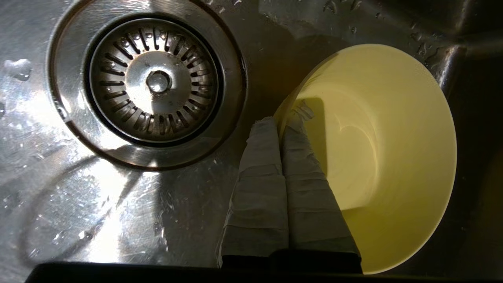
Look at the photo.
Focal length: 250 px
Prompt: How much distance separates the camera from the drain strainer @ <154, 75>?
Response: That's 18.1 cm.

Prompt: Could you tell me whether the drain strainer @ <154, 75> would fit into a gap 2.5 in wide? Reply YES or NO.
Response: NO

